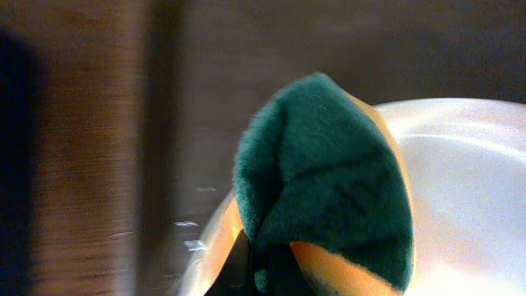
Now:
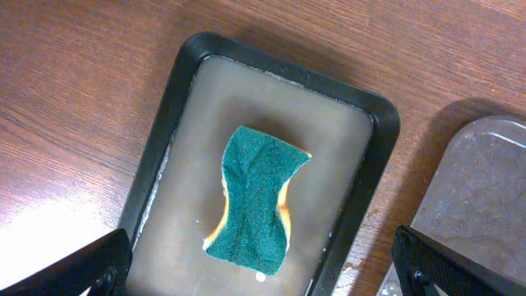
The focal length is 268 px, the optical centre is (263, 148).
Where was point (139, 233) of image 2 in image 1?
out of view
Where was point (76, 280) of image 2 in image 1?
on the gripper
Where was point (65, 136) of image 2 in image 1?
out of view
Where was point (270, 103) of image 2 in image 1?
out of view
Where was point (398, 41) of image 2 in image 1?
out of view
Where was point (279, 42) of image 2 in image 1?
out of view
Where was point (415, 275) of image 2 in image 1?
on the gripper
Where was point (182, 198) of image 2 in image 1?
out of view
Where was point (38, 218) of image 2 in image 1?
out of view
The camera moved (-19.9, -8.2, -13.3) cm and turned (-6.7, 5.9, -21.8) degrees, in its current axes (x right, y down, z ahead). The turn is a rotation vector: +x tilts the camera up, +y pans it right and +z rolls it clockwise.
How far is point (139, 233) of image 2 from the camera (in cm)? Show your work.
Same point in image 1: out of view, so can't triangulate
Depth by eye ≈ 25.8 cm
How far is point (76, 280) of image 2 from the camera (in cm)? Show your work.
Same point in image 1: it moves with the camera, so can't triangulate
Depth by eye ≈ 6.9 cm
